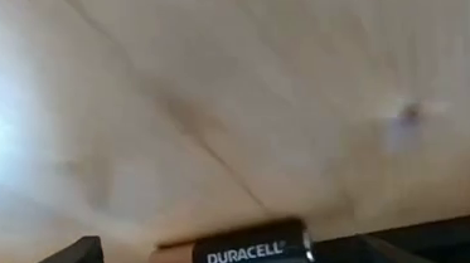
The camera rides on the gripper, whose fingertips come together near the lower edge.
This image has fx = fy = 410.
How far from the tips of my gripper is the black-and-copper battery, in centimeters?

1.0 centimetres

